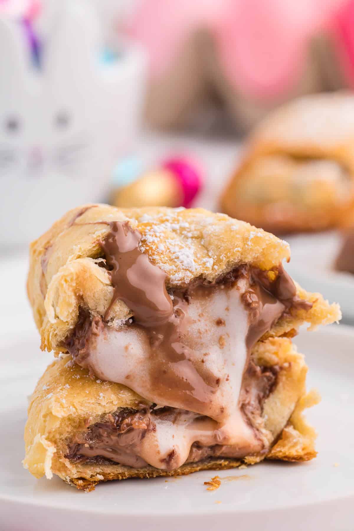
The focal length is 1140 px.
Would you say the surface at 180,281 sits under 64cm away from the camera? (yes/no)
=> yes
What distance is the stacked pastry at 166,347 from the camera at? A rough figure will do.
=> The camera is 28cm from the stacked pastry at 166,347.
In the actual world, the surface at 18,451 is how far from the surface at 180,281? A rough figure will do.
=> 6cm
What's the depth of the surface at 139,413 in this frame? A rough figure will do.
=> 29cm, roughly.
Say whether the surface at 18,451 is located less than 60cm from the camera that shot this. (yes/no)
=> yes
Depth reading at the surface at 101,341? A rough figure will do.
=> It's 28cm away.
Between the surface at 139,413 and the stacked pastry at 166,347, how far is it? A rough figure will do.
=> ~2cm
